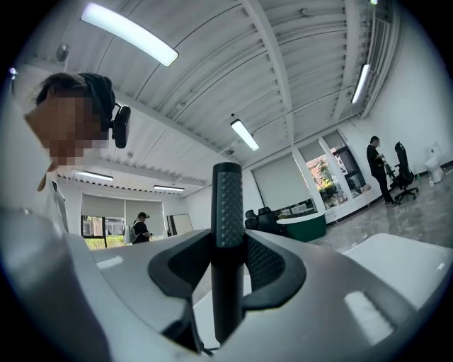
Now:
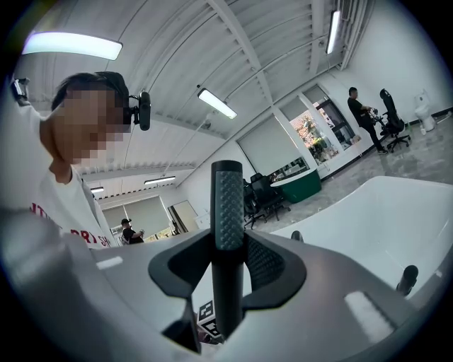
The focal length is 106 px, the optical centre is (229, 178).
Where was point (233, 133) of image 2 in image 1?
[251, 162]
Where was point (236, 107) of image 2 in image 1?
[260, 141]
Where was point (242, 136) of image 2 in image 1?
[258, 167]
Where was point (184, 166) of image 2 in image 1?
[195, 181]
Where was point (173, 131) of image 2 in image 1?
[196, 148]
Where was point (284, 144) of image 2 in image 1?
[296, 183]
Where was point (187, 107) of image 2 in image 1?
[217, 131]
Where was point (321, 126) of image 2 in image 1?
[334, 170]
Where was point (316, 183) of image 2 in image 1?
[321, 227]
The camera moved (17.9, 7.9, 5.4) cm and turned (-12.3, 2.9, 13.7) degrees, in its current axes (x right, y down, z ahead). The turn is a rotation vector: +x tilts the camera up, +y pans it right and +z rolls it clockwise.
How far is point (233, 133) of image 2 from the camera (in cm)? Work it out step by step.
Match in image 1: (251, 162)
Lens distortion: small
Without the rotation = (251, 162) rotated by (12.3, -2.9, -13.7) degrees = (239, 134)
Parallax in x = 239 - 233 = 6 px, too small to triangulate
Depth by eye ≈ 336.3 cm
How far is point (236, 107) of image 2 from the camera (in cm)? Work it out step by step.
Match in image 1: (260, 141)
Lens distortion: too large to triangulate
Depth by eye ≈ 246.9 cm
